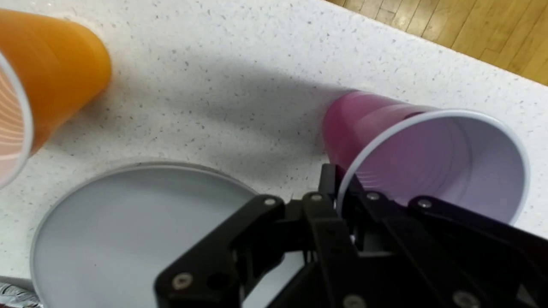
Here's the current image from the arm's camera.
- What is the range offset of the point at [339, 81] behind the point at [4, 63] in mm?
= 126
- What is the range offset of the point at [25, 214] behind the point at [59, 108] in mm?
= 127
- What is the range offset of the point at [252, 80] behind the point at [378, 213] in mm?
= 129
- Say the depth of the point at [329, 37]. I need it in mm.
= 231
